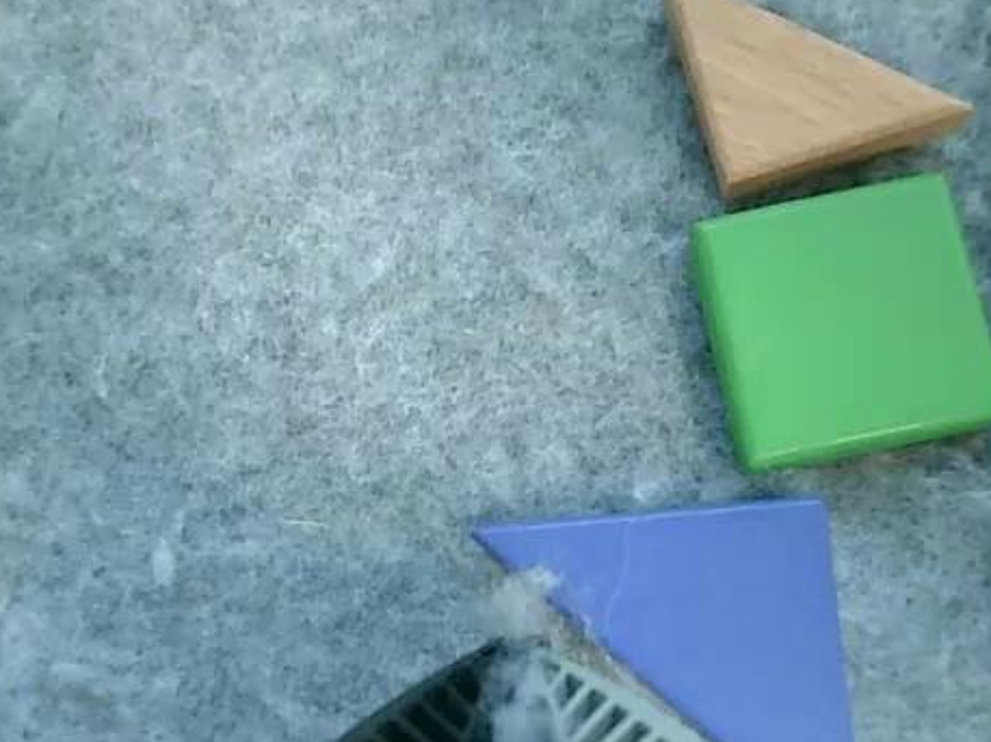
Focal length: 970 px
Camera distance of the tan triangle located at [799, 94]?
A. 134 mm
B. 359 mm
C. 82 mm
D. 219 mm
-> A
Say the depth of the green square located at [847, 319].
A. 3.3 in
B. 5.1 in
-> B
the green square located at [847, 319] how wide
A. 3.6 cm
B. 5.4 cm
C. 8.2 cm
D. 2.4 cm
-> A
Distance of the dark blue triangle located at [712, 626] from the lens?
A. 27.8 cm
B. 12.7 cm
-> B
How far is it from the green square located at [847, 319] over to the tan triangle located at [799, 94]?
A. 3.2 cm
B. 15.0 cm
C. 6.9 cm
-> A
